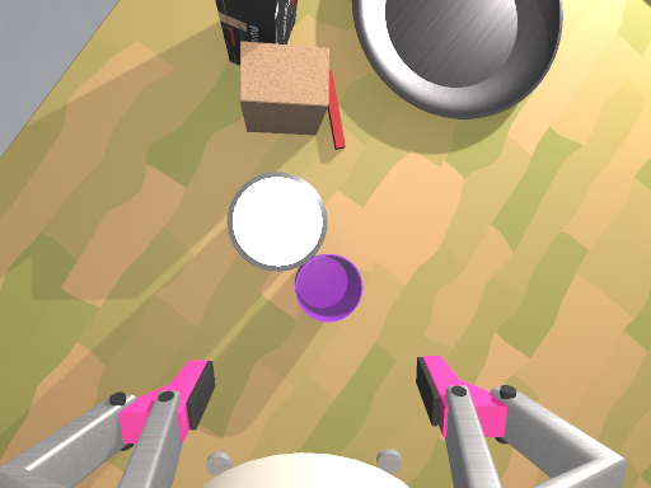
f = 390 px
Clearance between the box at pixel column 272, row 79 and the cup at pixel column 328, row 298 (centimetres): 11 centimetres
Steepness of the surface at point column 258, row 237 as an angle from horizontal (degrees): 0 degrees
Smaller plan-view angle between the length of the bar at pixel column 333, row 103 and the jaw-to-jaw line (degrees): 81 degrees
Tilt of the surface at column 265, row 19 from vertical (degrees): 0 degrees
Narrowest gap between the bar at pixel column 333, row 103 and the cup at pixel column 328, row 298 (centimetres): 10 centimetres
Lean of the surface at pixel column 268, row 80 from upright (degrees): 90 degrees
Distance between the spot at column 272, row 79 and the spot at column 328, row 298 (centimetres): 20 centimetres
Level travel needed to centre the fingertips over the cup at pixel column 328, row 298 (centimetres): 3 centimetres
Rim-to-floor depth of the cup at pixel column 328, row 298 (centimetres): 5 centimetres
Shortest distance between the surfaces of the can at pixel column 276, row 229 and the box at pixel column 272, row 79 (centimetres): 6 centimetres
